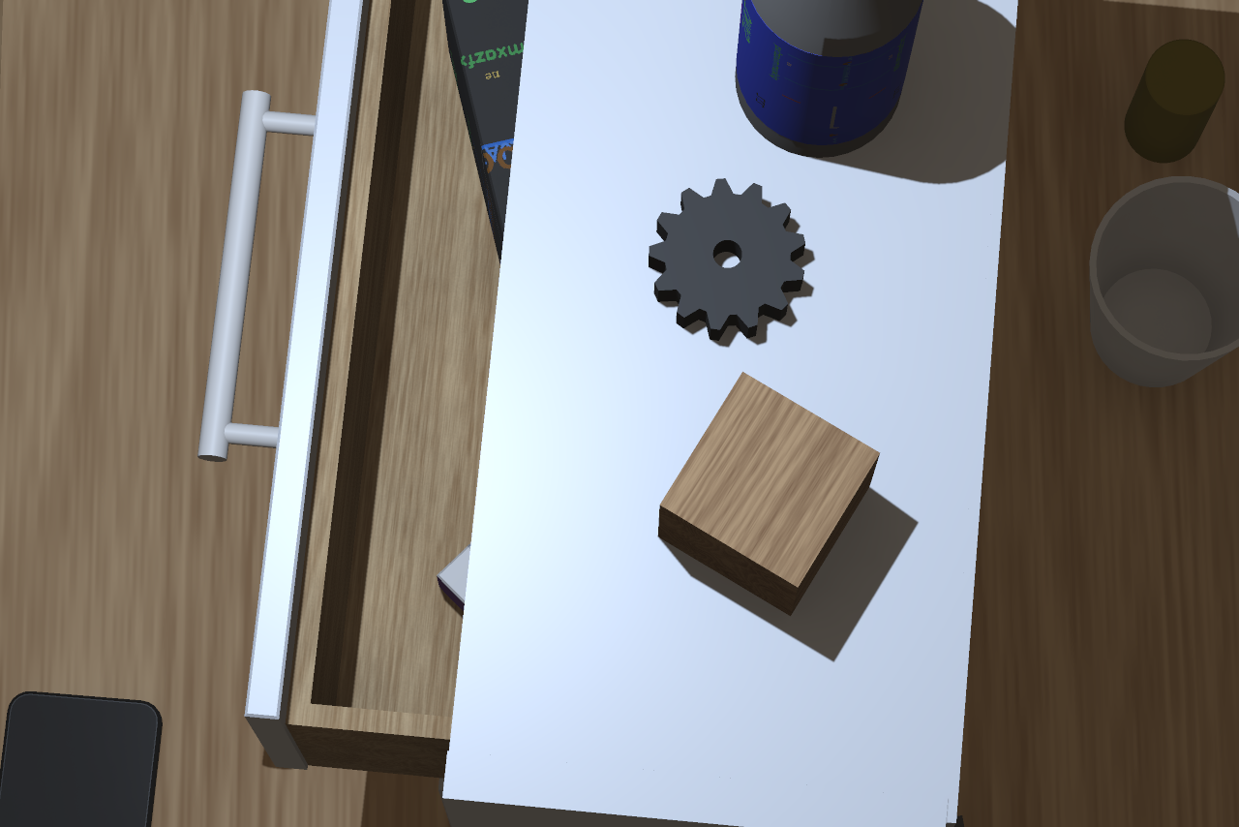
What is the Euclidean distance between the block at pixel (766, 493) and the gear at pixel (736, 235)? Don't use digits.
Eleven centimetres
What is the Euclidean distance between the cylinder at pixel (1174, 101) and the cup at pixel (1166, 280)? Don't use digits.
Ten centimetres
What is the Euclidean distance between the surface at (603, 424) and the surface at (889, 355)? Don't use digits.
Ten centimetres
